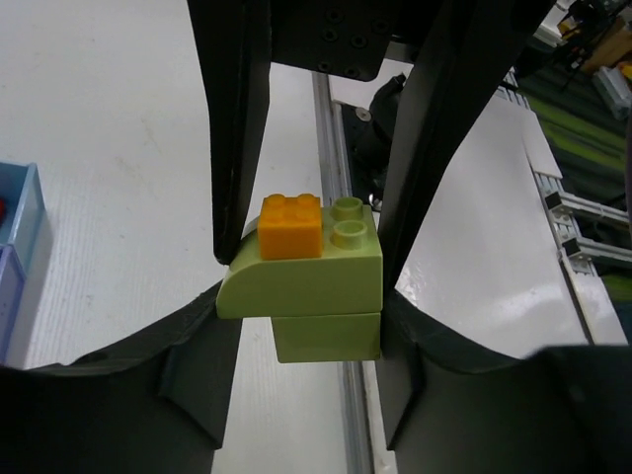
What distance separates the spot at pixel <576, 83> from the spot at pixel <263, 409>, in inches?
173.5 in
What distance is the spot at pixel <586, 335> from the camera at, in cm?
68.3 cm
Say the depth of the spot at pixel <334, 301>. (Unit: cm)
11.0 cm
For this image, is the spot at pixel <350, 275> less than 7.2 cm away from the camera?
no
